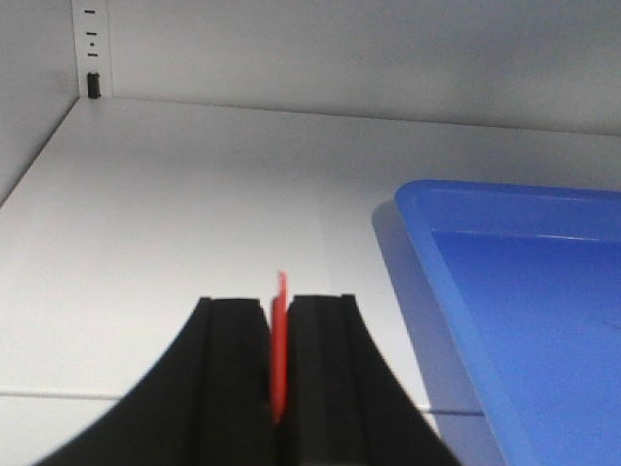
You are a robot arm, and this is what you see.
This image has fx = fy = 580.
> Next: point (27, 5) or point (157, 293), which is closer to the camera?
The nearer to the camera, of point (27, 5) and point (157, 293), is point (157, 293).
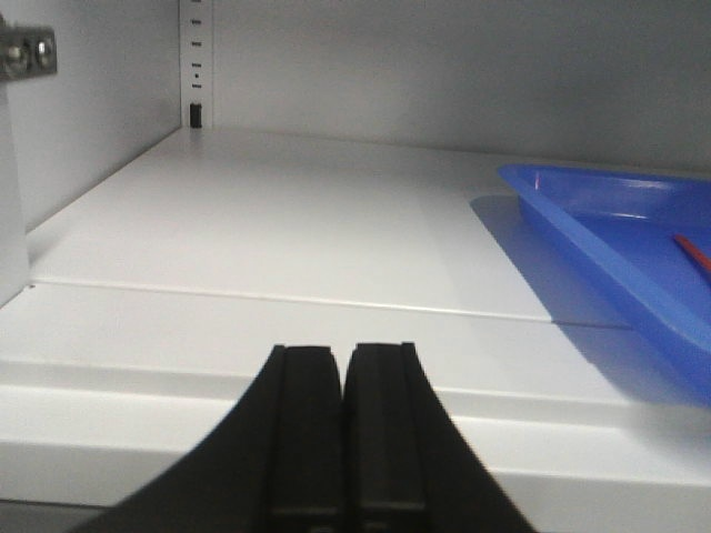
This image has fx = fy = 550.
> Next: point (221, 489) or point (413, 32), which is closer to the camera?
The nearer to the camera, of point (221, 489) and point (413, 32), is point (221, 489).
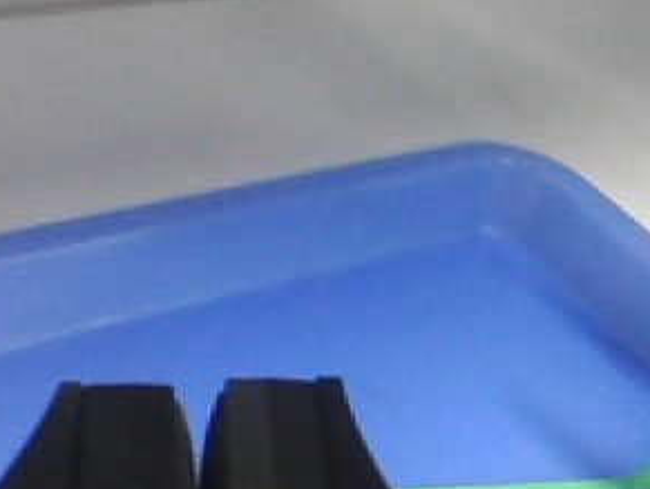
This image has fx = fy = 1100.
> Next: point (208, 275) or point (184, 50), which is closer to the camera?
The nearer to the camera, of point (208, 275) and point (184, 50), is point (208, 275).
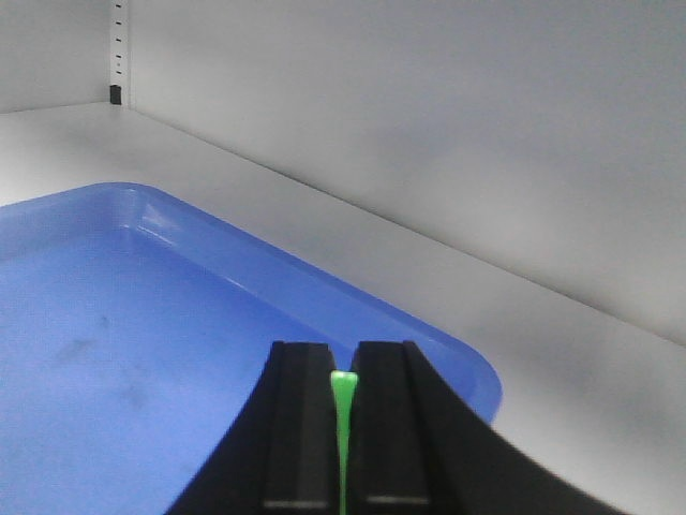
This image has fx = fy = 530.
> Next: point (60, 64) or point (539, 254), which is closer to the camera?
The nearer to the camera, of point (60, 64) and point (539, 254), is point (539, 254).
